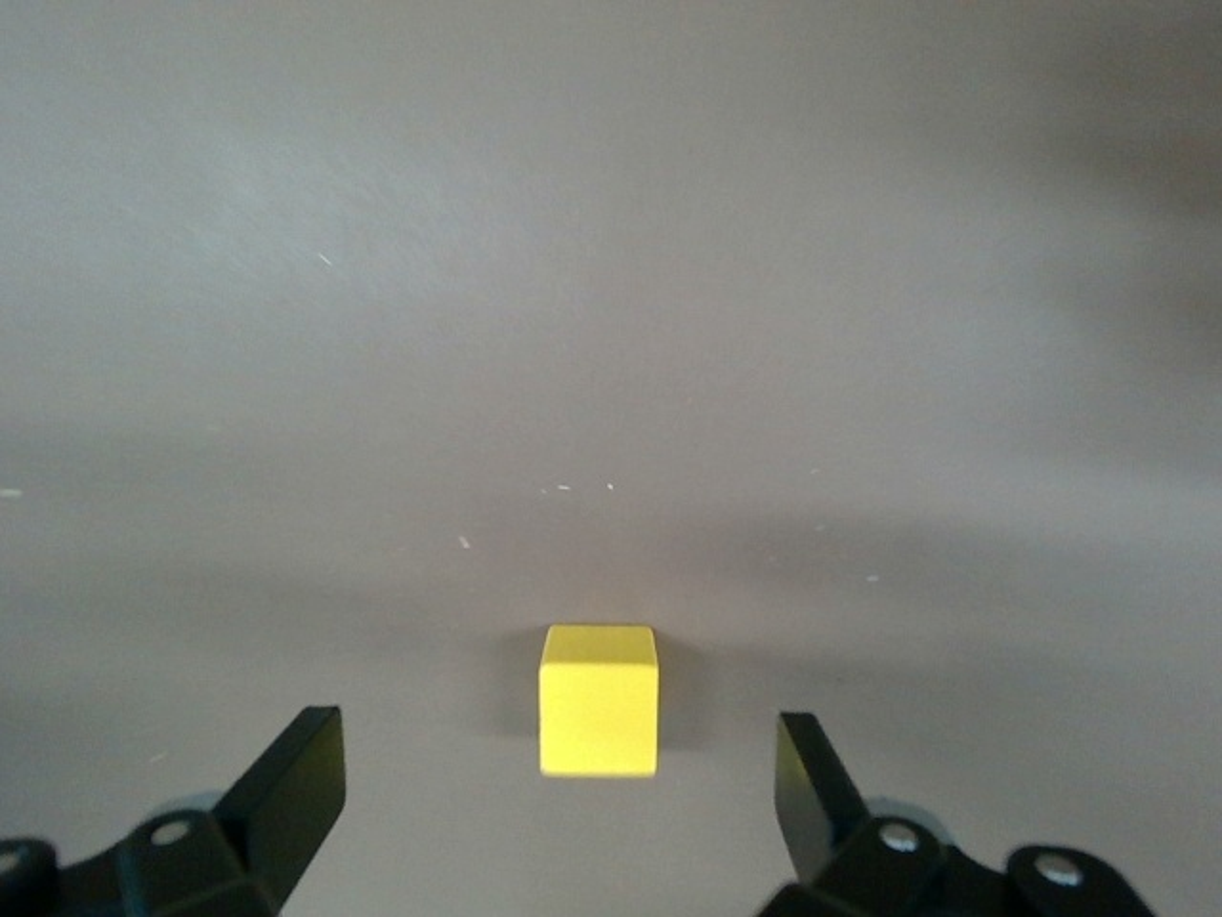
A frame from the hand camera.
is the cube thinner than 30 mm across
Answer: no
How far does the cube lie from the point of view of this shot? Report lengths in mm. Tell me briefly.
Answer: 315 mm.
